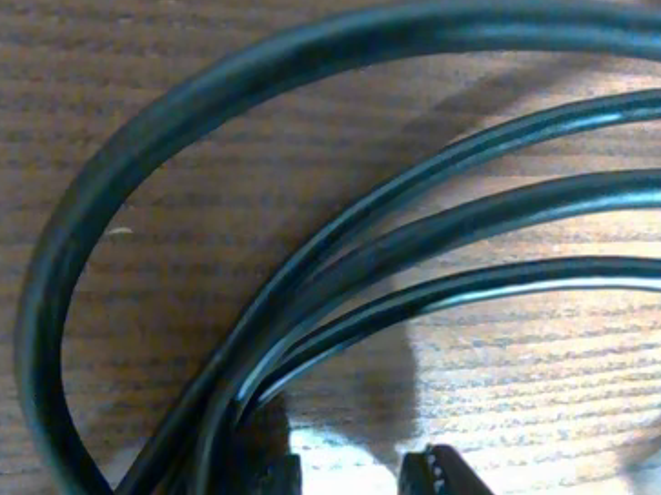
camera range to the spot at pixel (137, 315) (centimetres) = 8.4
the spot at pixel (215, 248) distance to camera (centimetres) = 8.6
the spot at pixel (28, 155) depth value (centimetres) = 7.6
the spot at pixel (139, 321) observed depth (centimetres) = 8.5
the spot at pixel (554, 308) distance from viewpoint (centimetres) = 10.7
depth of the spot at pixel (139, 370) (centimetres) = 8.6
